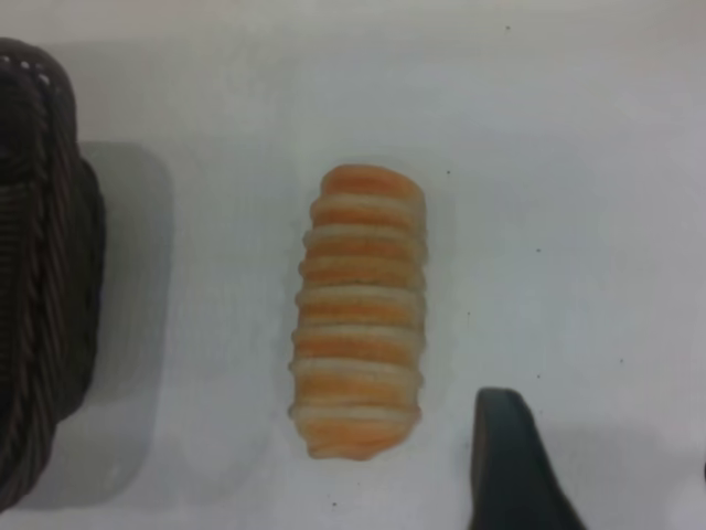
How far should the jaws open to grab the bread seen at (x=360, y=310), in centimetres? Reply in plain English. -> A gripper closing on the bread seen at (x=360, y=310) needs an opening of about 6.1cm.
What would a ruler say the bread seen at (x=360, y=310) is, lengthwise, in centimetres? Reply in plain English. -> The object referred to as the bread seen at (x=360, y=310) is roughly 14.1cm long.
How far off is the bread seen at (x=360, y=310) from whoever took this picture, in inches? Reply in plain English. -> The camera is separated from the bread seen at (x=360, y=310) by 12.2in.
